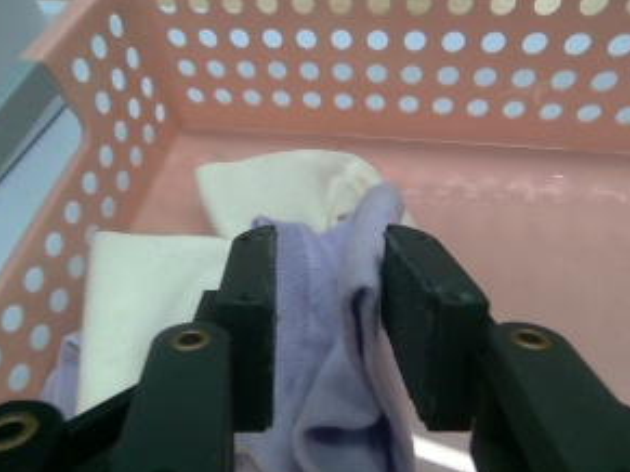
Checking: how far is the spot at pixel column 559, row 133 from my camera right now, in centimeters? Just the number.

21.3

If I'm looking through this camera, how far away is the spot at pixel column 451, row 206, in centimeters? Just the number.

20.8

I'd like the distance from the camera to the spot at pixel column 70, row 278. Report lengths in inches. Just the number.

7.0

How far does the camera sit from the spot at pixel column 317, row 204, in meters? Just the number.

0.185

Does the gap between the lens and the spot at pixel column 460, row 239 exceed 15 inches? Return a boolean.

false

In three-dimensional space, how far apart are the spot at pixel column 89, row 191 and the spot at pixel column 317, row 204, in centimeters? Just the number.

9.2

